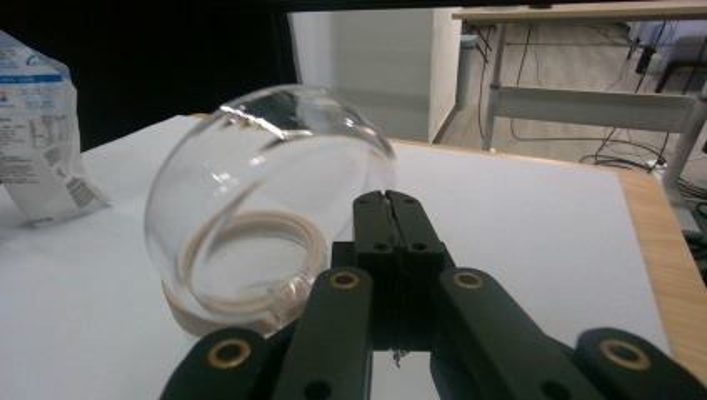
the spot at (147, 300) depth value (cm):
28.7
shallower of the spot at (134, 162) and the spot at (310, 19):
spot at (134, 162)
range to the spot at (62, 304) (cm):
28.8
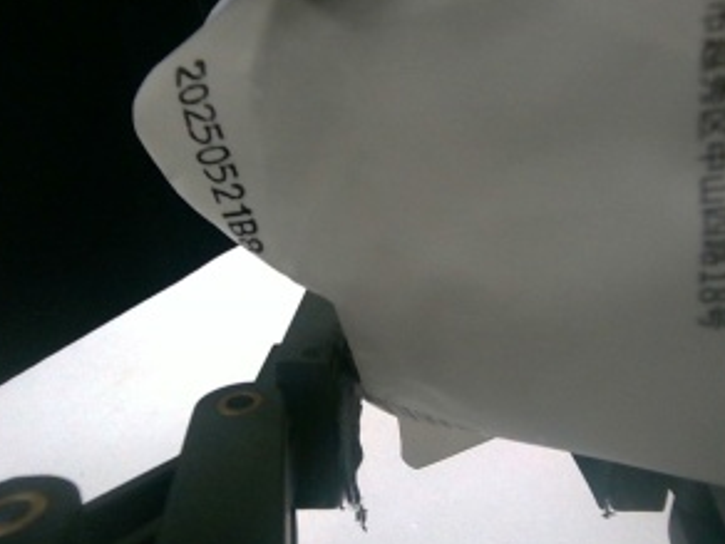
the white packet at (579, 207) depth value (cm):
5.4
shallower of the spot at (517, 537) and the spot at (641, 296):
spot at (641, 296)
range to the spot at (500, 18) (cm):
5.5
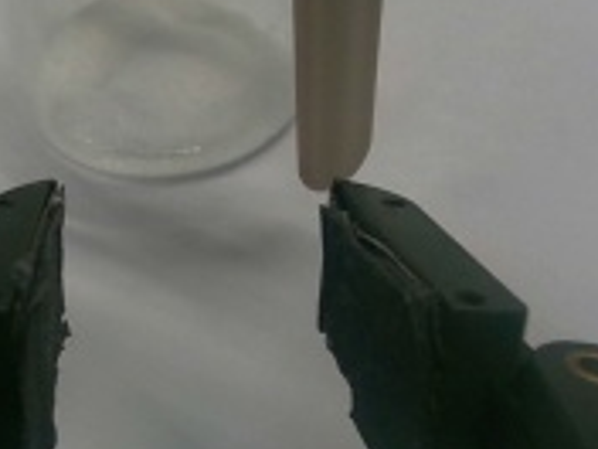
the spot at (443, 158) depth value (cm):
19.5
shallower of the spot at (433, 287) and the spot at (246, 226):
spot at (433, 287)
range to the spot at (423, 311) (cm):
7.8
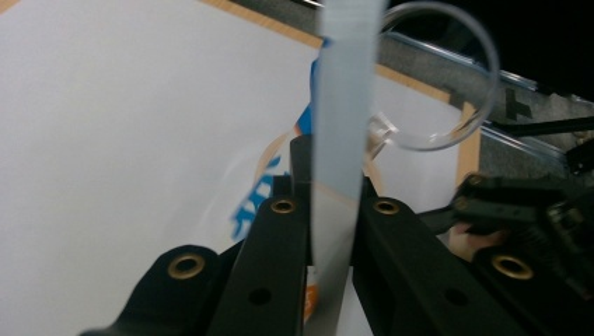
the spot at (184, 46) depth value (cm):
33.6
shallower of the spot at (526, 158) and the spot at (48, 45):
spot at (48, 45)
range to the spot at (37, 265) (cm):
21.8
